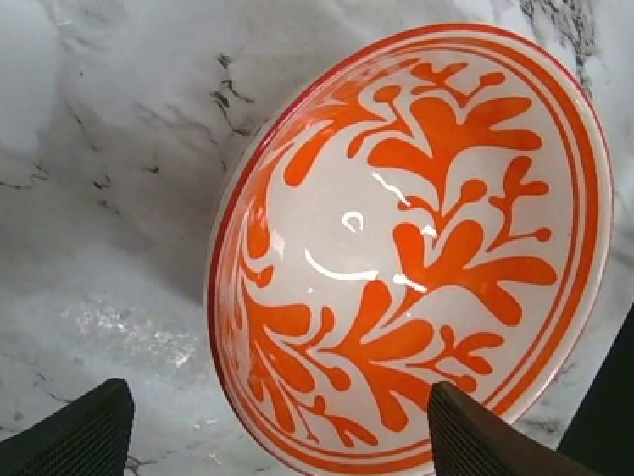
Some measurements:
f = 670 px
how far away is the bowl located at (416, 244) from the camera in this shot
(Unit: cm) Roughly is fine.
about 21 cm
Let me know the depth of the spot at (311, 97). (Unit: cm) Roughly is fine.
about 13 cm
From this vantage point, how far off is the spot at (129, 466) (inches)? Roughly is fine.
about 8 in
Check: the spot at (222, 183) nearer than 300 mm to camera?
yes
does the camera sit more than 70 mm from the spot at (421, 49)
yes
